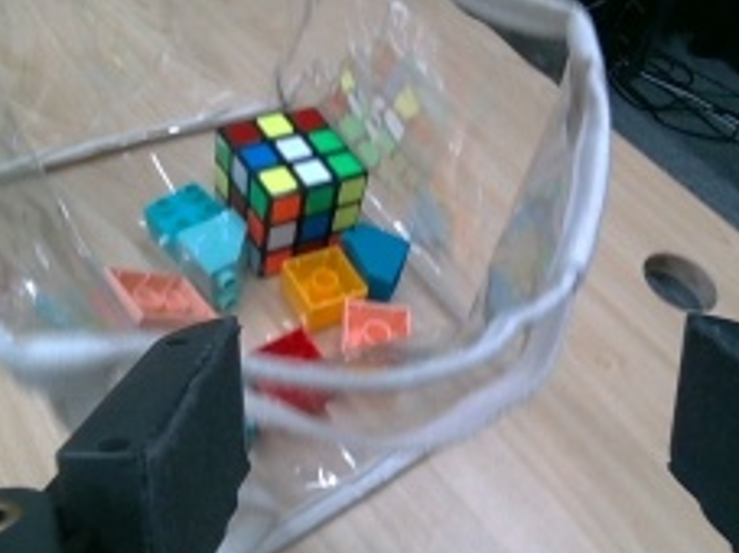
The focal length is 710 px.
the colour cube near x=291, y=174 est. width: 6.4cm.
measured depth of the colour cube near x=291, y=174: 33.3cm.
